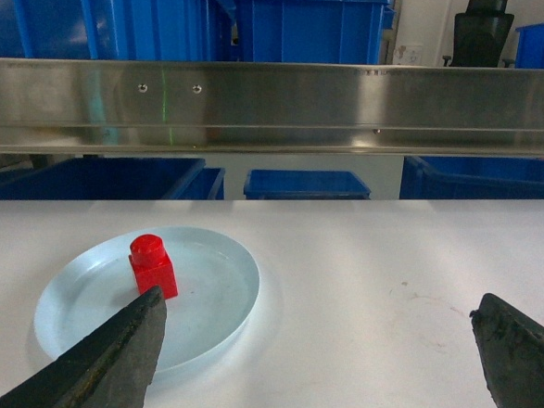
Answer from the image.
Operator: is the point at column 335, row 229 nearer to camera compared to the point at column 315, row 376
A: No
B: Yes
Robot: A
Operator: Which sits closer to the camera, the point at column 26, row 24 or the point at column 236, row 325, in this frame?
A: the point at column 26, row 24
B: the point at column 236, row 325
Robot: B
Operator: Compare the point at column 474, row 123 with the point at column 166, row 265: which one is closer to the camera?
A: the point at column 166, row 265
B: the point at column 474, row 123
Robot: A
Operator: Tell me how far into the scene the point at column 335, row 329 sits, measured from the camera.
A: 65 centimeters
B: 31 centimeters
Robot: B
Operator: What's the spatial distance between the point at column 26, row 24 and the point at column 236, row 325?
A: 96 centimeters
B: 36 centimeters
C: 59 centimeters
D: 22 centimeters
Robot: B
Operator: How far apart are the point at column 166, row 265 and the point at column 315, row 376 in real space, point to point?
A: 15 centimeters
B: 31 centimeters
C: 62 centimeters
D: 125 centimeters
Robot: A
